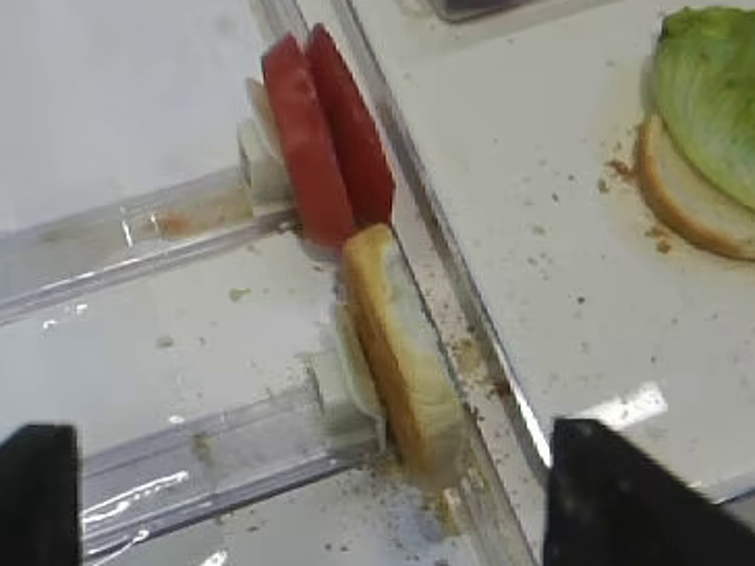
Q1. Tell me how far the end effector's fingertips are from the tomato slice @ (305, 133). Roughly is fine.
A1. Distance is 25 cm.

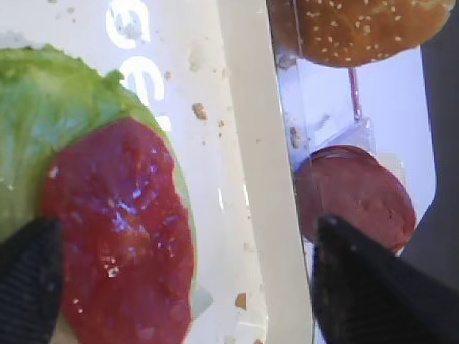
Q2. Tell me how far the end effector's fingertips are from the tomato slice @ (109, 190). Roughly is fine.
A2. Distance is 4 cm.

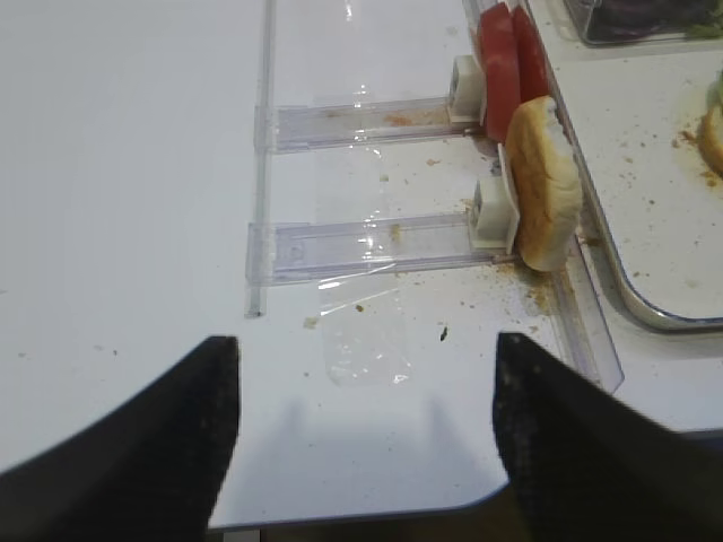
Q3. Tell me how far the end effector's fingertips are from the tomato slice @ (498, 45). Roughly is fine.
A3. Distance is 26 cm.

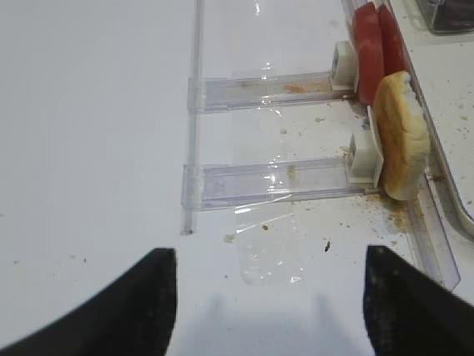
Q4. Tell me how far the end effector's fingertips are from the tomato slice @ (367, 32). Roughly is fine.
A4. Distance is 26 cm.

